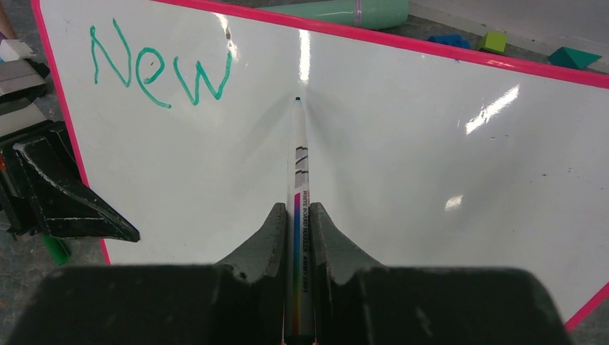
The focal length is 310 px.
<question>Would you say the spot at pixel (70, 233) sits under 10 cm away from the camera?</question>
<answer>no</answer>
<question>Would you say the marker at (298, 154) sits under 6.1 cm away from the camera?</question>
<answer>no</answer>
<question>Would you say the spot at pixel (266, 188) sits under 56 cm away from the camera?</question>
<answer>yes</answer>
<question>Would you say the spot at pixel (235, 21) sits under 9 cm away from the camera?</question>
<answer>no</answer>
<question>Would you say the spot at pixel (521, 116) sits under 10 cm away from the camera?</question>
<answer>no</answer>
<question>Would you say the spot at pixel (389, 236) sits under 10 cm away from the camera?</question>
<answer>no</answer>
